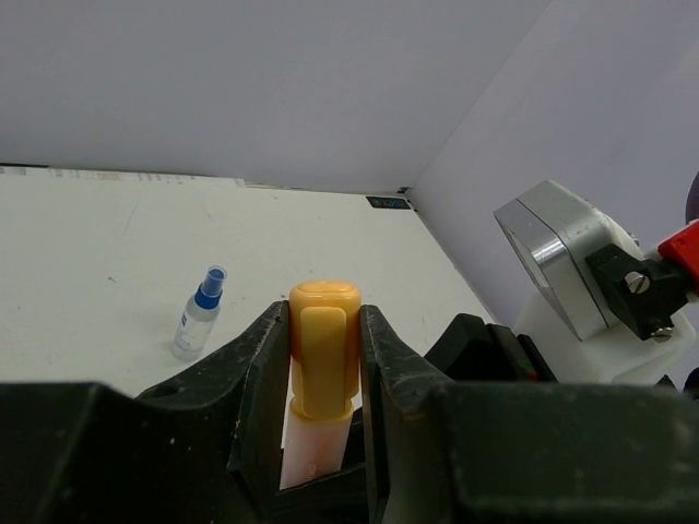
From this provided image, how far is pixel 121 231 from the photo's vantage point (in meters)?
0.53

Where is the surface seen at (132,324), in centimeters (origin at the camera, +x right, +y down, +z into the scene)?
(-22.1, 6.2, 45.3)

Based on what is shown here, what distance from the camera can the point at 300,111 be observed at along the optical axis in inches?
26.53

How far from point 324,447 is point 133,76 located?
531 millimetres

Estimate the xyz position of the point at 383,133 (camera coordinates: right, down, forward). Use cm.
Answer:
(7.9, -24.6, 79.4)

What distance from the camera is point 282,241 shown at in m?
0.65

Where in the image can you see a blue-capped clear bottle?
[198, 317]

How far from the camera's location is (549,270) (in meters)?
0.12

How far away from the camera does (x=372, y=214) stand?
81.3 centimetres

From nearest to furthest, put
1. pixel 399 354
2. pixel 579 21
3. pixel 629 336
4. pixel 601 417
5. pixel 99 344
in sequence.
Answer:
pixel 601 417
pixel 399 354
pixel 629 336
pixel 99 344
pixel 579 21

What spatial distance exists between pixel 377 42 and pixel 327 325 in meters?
0.61

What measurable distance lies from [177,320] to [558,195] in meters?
0.43

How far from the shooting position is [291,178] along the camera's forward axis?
781 millimetres

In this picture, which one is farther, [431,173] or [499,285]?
[431,173]

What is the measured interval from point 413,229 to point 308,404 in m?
0.72

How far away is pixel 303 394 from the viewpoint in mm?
147

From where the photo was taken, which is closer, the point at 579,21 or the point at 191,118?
the point at 191,118

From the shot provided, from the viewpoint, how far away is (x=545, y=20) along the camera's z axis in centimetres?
71.9
